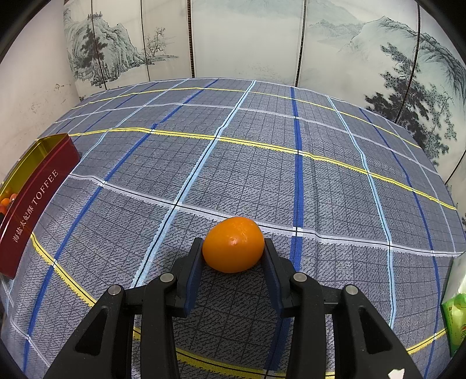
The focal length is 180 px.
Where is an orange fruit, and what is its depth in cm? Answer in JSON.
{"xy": [233, 245], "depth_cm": 9.6}
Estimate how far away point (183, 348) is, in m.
0.079
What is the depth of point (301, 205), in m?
0.150
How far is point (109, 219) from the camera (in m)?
0.139
